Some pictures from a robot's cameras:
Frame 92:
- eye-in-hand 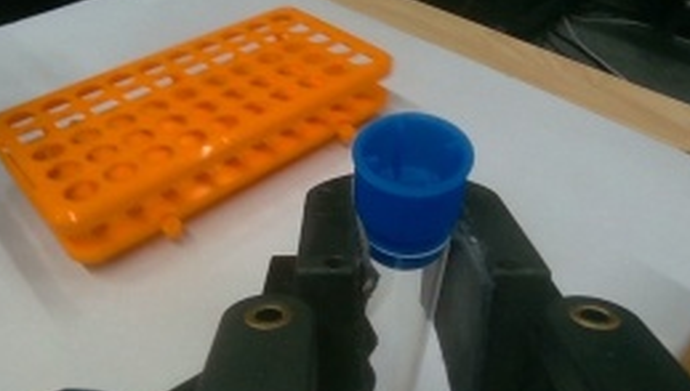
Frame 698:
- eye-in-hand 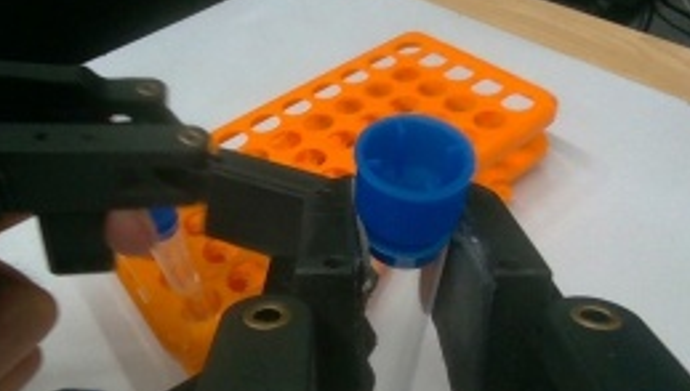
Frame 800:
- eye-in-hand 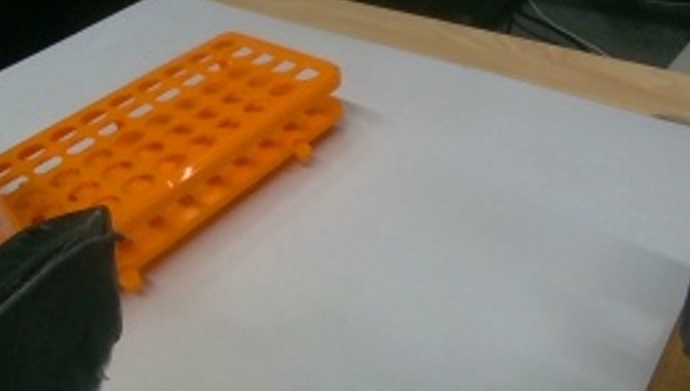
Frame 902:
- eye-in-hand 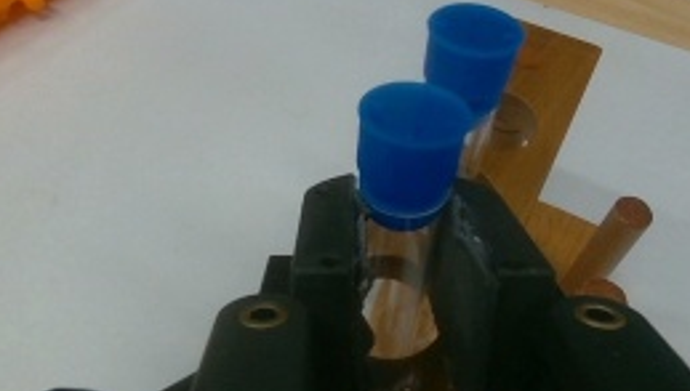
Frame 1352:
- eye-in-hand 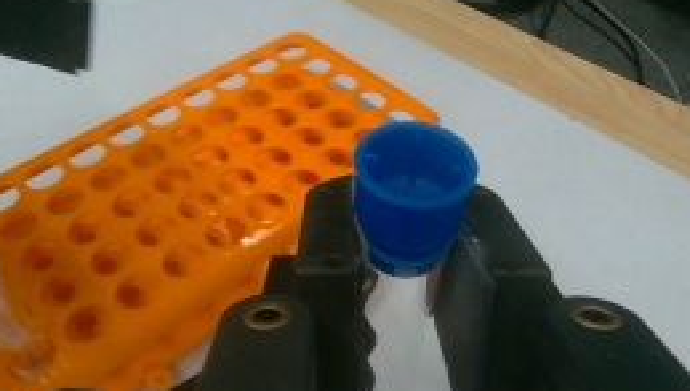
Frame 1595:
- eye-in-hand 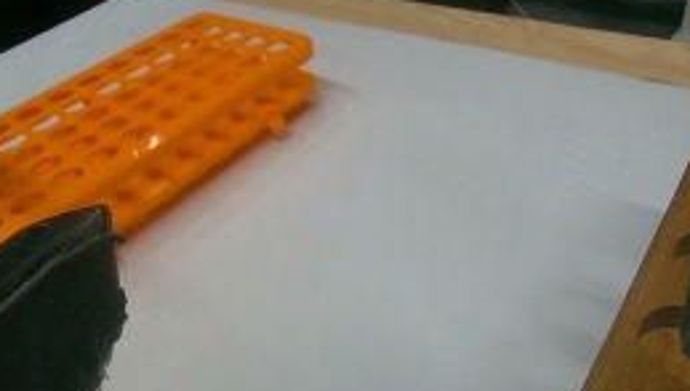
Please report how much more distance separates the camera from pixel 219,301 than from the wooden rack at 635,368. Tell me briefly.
About 5.9 inches further away.
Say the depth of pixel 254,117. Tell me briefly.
Looks like 14.4 inches.
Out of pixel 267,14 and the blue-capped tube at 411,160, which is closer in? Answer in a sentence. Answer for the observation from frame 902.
The blue-capped tube at 411,160 is the nearer one.
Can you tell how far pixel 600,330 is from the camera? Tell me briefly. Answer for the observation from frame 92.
Estimated at 2.6 inches.
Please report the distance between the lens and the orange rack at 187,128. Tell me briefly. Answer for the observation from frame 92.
Estimated at 13.4 inches.
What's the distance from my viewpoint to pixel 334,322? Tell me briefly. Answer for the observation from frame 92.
3.0 inches or so.
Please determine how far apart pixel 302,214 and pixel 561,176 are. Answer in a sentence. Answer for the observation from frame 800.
It comes to 6.2 inches.
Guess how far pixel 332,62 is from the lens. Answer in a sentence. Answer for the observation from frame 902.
Its depth is about 11.4 inches.
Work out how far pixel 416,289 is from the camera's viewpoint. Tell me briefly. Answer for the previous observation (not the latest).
3.7 inches from the camera.
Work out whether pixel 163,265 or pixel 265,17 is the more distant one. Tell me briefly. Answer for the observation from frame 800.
Probably pixel 265,17.
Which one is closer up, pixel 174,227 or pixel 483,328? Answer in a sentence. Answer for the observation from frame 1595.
That's pixel 483,328.
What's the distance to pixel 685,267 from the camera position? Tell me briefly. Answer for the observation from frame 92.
About 12.5 inches.
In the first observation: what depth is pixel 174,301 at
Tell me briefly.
About 12.0 inches from the camera.
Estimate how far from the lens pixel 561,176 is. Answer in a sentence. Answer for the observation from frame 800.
It's roughly 13.7 inches from the lens.
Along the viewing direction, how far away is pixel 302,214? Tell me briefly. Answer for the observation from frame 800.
Estimated at 14.0 inches.
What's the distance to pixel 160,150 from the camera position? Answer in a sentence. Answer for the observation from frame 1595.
The camera is 12.3 inches from pixel 160,150.
